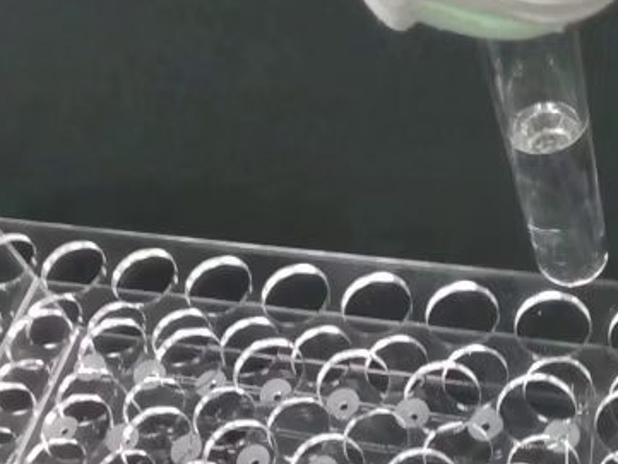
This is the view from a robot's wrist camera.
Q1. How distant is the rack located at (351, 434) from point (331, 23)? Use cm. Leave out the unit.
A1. 20.4

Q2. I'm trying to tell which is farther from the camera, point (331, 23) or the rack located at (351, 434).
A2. point (331, 23)

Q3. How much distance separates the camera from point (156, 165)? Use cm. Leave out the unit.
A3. 43.0

